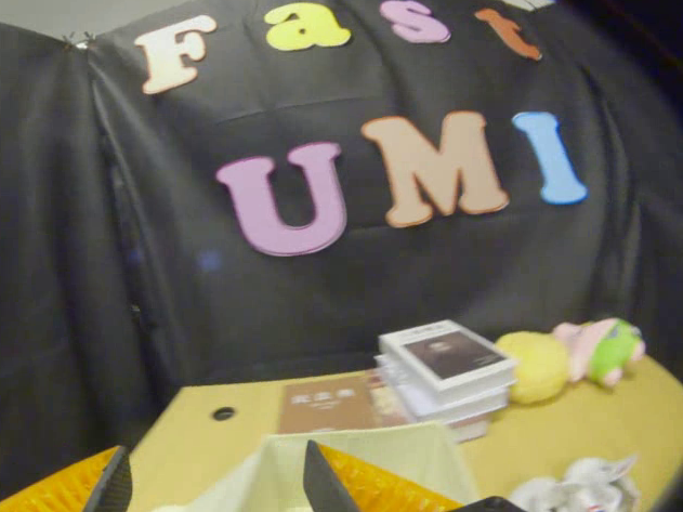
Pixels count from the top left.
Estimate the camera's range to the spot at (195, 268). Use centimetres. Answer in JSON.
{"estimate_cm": 94}
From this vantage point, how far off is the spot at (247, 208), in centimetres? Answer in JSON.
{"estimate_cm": 93}
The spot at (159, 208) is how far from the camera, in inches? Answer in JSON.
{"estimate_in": 35}
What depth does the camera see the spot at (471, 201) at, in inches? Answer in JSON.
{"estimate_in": 38}
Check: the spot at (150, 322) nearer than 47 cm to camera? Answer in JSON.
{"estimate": false}
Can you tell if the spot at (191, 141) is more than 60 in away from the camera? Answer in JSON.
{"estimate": false}
